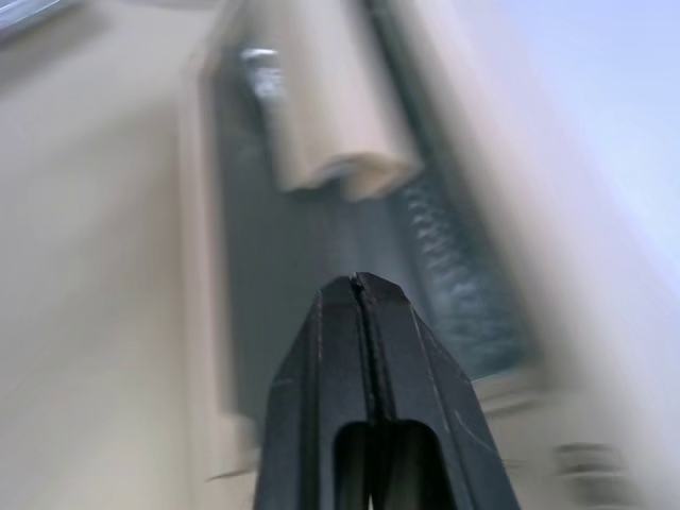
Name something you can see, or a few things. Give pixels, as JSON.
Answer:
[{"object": "handle", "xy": [328, 117]}]

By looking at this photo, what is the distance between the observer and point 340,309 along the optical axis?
0.073 m

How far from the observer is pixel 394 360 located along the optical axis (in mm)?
64

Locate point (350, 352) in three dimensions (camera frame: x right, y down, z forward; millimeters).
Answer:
(2, 15, 65)

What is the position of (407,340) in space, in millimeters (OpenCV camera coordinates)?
(12, 14, 68)

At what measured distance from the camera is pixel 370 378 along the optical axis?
0.063 metres

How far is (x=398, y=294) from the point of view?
3.13 inches

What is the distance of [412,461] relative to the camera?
0.059 metres

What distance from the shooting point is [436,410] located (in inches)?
2.32

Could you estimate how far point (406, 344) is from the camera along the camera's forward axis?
0.220 feet

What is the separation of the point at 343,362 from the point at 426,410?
0.014 m

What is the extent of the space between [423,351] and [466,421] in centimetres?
1.2

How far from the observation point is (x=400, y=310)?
0.244 ft
